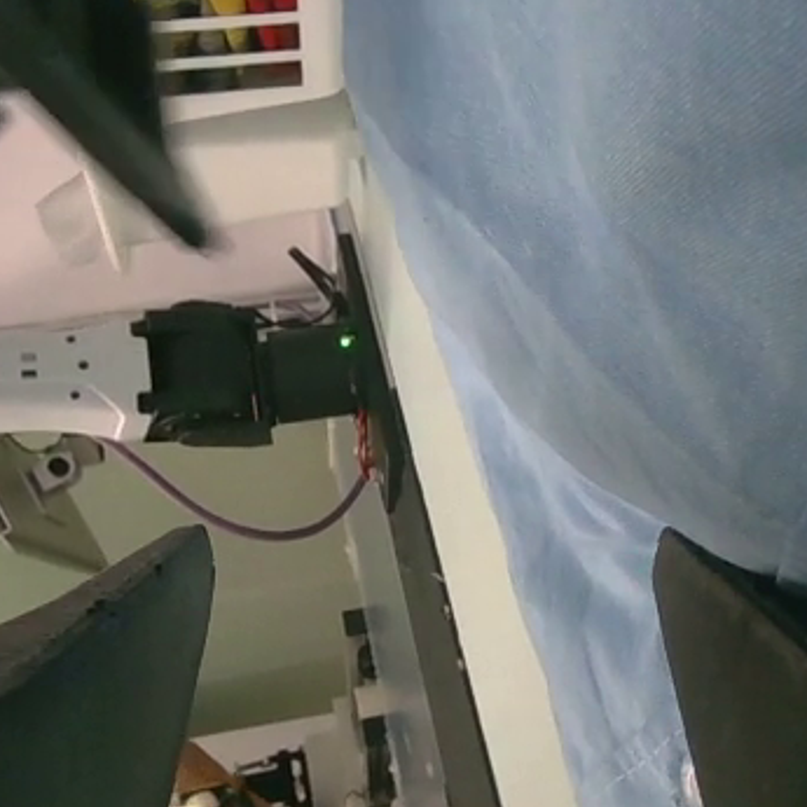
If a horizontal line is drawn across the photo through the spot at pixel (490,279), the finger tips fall below it.
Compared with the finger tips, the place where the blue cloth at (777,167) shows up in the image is higher.
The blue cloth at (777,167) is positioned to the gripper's right.
